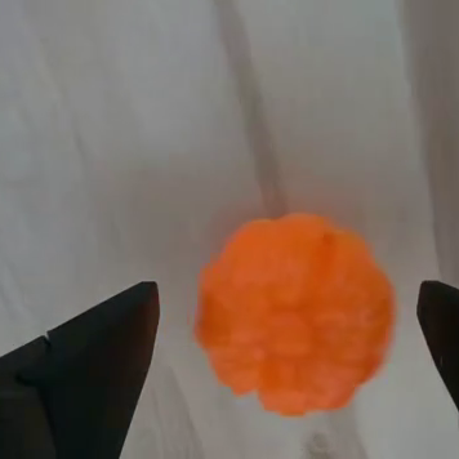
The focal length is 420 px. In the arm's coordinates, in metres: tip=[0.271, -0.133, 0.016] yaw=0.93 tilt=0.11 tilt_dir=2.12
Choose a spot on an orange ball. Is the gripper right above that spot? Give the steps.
Orange ball: at (295, 315)
Spot straight below the gripper: (293, 303)
Offset right in the picture ≈ -0.002 m
Offset up in the picture ≈ 0.005 m (measured parallel to the ground, though from here the point appears below the landing spot)
Picture right, in the arm's axes = (cos(yaw), sin(yaw)) = (cos(0.93), sin(0.93)) = (0.598, 0.802)
Picture up, in the arm's axes = (-sin(yaw), cos(yaw)) = (-0.802, 0.598)
Move = offset right * picture right + offset up * picture up = -0.002 * (0.598, 0.802) + 0.005 * (-0.802, 0.598) = (-0.005, 0.001) m
Goal = tip + move = (0.271, -0.133) + (-0.005, 0.001) = (0.266, -0.132) m
Distance to move = sqrt((-0.005)^2 + 0.001^2) = 0.005 m
Lined up (within 0.02 m)? 0.005 < 0.02, so yes
